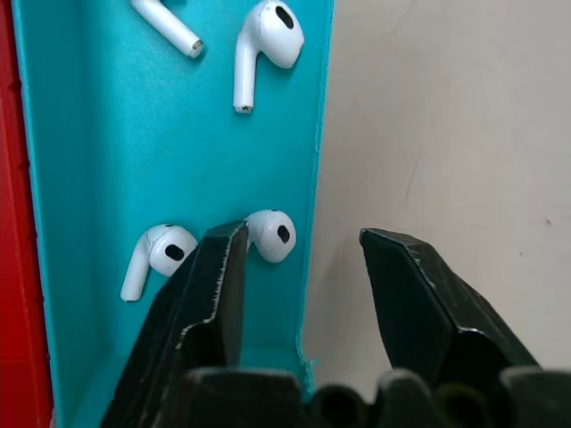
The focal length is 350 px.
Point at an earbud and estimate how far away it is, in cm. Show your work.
Pixel: (271, 234)
Endpoints: (267, 210), (278, 262)
Size in the image = √((278 - 267)² + (262 - 210)²) = 53 px
True size ≈ 1.8 cm
Distance = focal length · true size / size in the image = 350 · 1.8 / 53 = 11.9 cm
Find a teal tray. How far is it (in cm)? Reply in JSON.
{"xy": [107, 161], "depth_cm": 10.8}
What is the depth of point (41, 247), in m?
0.085
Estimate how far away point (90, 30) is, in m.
0.100
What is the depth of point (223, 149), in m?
0.114
